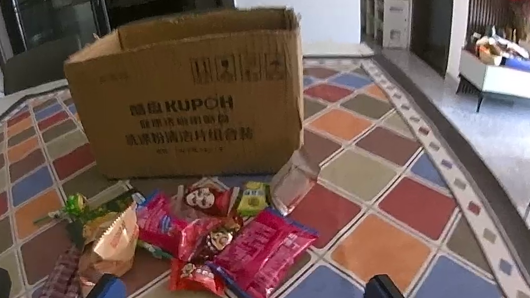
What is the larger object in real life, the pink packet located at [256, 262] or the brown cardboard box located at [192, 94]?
the brown cardboard box
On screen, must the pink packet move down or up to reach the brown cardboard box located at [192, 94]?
up
